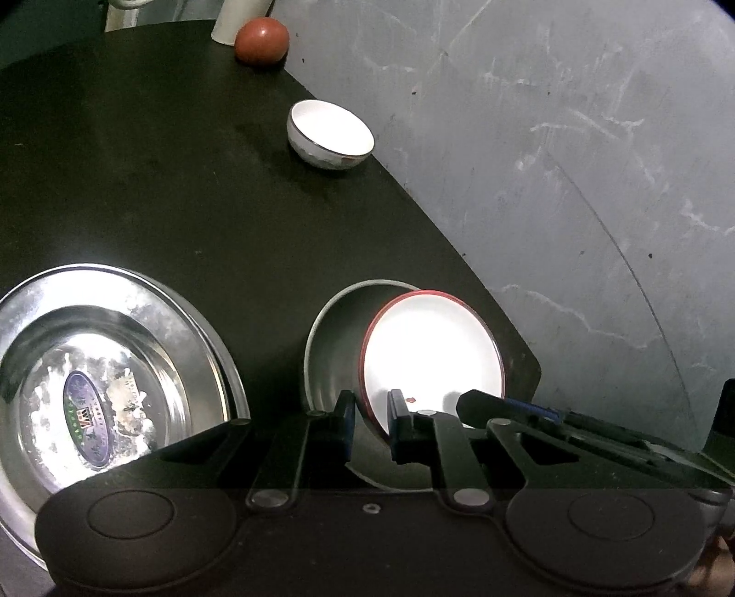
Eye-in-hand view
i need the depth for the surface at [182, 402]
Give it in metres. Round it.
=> approximately 0.15 m
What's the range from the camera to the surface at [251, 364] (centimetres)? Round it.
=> approximately 20 cm
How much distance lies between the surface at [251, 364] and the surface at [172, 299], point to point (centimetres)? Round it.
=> approximately 7 cm
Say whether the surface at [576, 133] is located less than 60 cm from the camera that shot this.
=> yes
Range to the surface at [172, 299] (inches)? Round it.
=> approximately 6 in
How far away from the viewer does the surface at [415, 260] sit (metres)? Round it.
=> approximately 0.32 m
